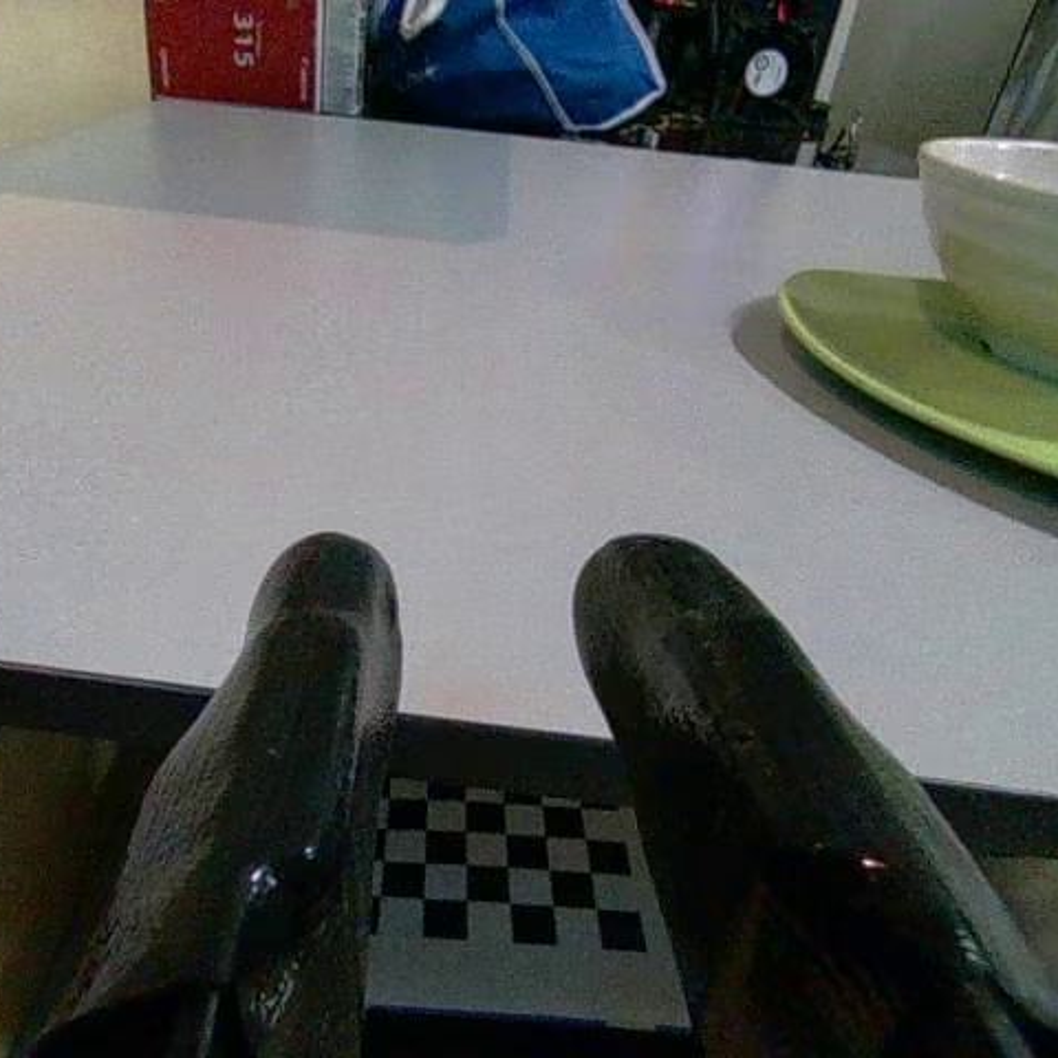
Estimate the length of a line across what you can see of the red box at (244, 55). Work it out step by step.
Physical span ≈ 14.4 cm
Opposite edges: (150, 55), (316, 55)
Apparent span = 316 − 150 = 166 px
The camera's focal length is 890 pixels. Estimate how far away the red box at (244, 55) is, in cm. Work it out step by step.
Distance = focal length × physical span / apparent span = 890 × 14.4 / 166 = 77.2 cm
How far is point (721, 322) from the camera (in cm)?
34.5
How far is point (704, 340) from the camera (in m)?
0.328
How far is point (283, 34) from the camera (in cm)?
74.6
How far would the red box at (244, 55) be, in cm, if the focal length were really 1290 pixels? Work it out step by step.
Distance = focal length × physical span / apparent span = 1290 × 14.4 / 166 = 111.9 cm
